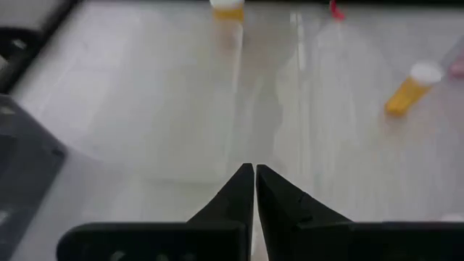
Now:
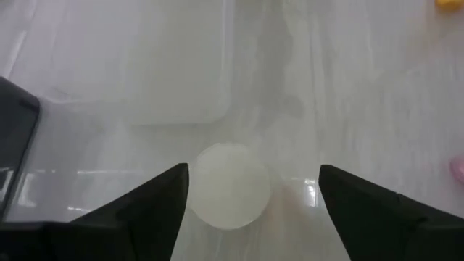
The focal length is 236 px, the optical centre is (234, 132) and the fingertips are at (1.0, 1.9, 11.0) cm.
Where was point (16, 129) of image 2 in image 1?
[43, 171]
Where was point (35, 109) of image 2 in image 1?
[61, 155]
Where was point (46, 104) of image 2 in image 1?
[70, 151]
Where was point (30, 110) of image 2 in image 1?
[57, 156]
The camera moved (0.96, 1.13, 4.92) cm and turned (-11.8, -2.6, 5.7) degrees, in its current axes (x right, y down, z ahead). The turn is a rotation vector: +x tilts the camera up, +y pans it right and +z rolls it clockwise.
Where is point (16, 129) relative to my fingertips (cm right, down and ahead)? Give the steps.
In image 1: (43, 171)
Lens distortion: small
With the camera's turn undone = (43, 171) rotated by (11.8, 2.6, -5.7) degrees = (66, 139)
Disparity in x = 66 − 16 = 50 px
Pixels from centre = 66 − 234 = -168 px
Depth = (focal length × move right − pixels from centre × move ahead) ÷ disparity = (236 × 0.96 − (-168) × 4.92) ÷ 50 = (226.56 − (-826.56)) ÷ 50 = 1053.12 ÷ 50 = 21.1 cm
Right of the camera ≈ -19.8 cm
Down from the camera ≈ -0.3 cm
From the fingertips = (right, down, depth) − fingertips = (-19.8, -0.3, 21.1) − (1.0, 1.9, 11.0) = (-20.8, -2.2, 10.1) cm
Would the fingertips close on that exact spot? no
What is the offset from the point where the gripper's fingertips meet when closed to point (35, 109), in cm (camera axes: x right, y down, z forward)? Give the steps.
In image 1: (61, 155)
Lens distortion: small
With the camera's turn undone = (61, 155) rotated by (11.8, 2.6, -5.7) degrees = (79, 122)
Disparity in x = 79 − 35 = 44 px
Pixels from centre = 79 − 234 = -155 px
Depth = (focal length × move right − pixels from centre × move ahead) ÷ disparity = (236 × 0.96 − (-155) × 4.92) ÷ 44 = (226.56 − (-762.6)) ÷ 44 = 989.16 ÷ 44 = 22.5 cm
Right of the camera ≈ -19.3 cm
Down from the camera ≈ -2.3 cm
From the fingertips = (right, down, depth) − fingertips = (-19.3, -2.3, 22.5) − (1.0, 1.9, 11.0) = (-20.3, -4.2, 11.5) cm
Would the fingertips close on that exact spot? no
